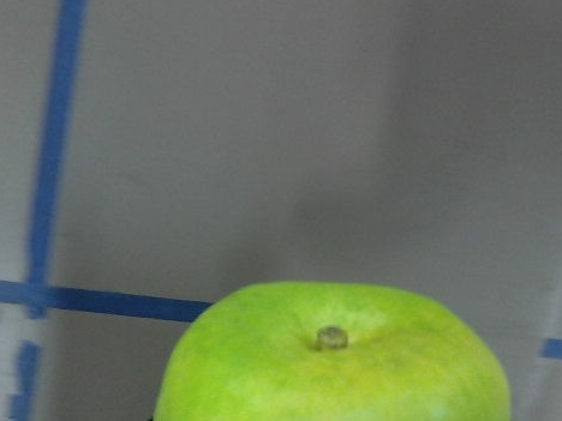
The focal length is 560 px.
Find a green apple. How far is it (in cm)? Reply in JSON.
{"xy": [332, 413], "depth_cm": 13.1}
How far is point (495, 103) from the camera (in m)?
0.24
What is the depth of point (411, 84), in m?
0.24
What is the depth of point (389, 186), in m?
0.24
